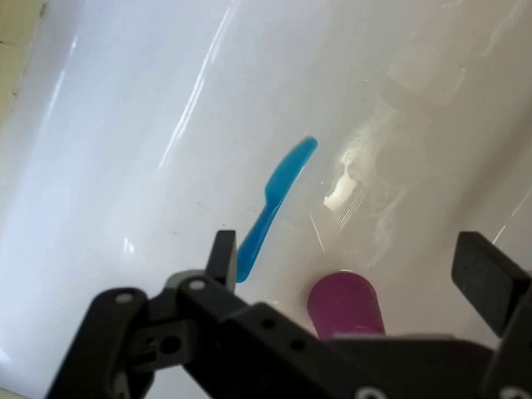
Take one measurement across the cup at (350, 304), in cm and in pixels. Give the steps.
Real span ≈ 7.1 cm
Endpoints: (308, 314), (377, 299)
Span in the image = √((377 - 308)² + (314 - 299)²) = 71 px
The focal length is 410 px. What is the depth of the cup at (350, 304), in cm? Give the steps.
Depth = focal length · real span / span in the image = 410 · 7.1 / 71 = 41.0 cm
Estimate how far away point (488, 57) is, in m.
0.38
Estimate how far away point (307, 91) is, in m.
0.38
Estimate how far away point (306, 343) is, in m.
0.09
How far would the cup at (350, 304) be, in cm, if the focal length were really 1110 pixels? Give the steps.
Depth = focal length · real span / span in the image = 1110 · 7.1 / 71 = 111.0 cm
